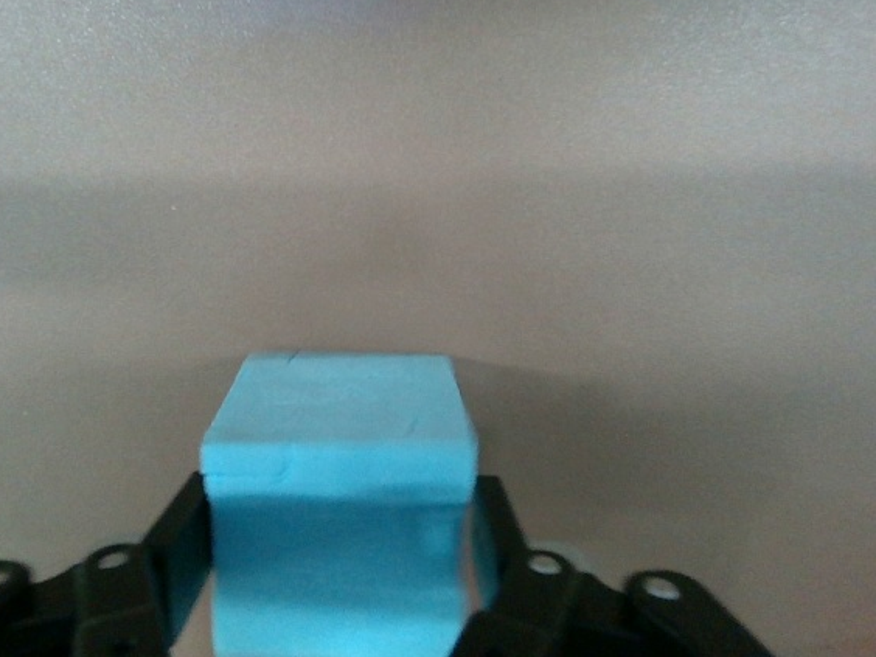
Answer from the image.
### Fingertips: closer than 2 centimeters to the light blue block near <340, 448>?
No.

